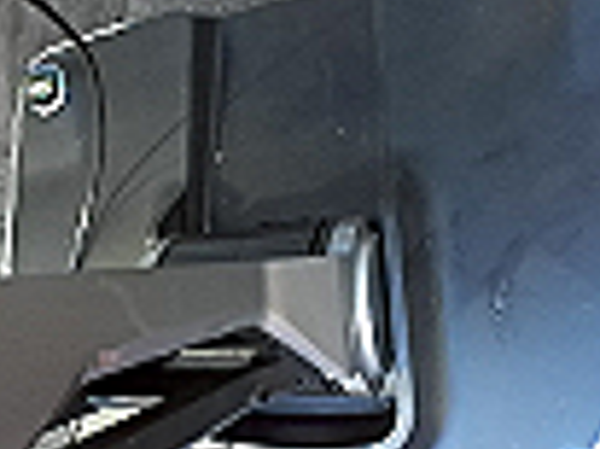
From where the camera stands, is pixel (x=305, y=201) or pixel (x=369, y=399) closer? pixel (x=369, y=399)
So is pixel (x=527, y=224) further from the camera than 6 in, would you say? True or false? true
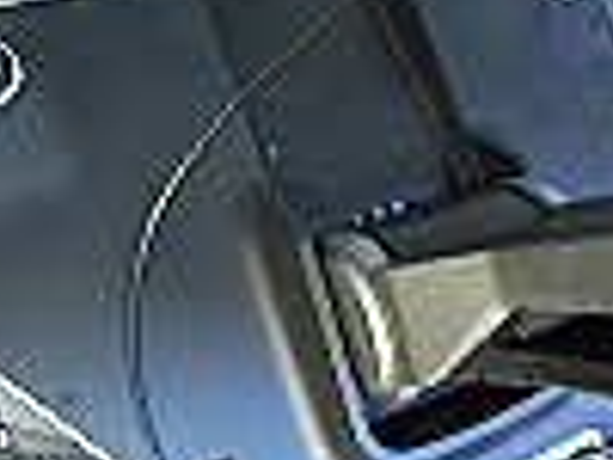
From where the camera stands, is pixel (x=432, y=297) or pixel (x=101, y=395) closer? pixel (x=432, y=297)
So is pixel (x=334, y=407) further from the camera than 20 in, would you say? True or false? false
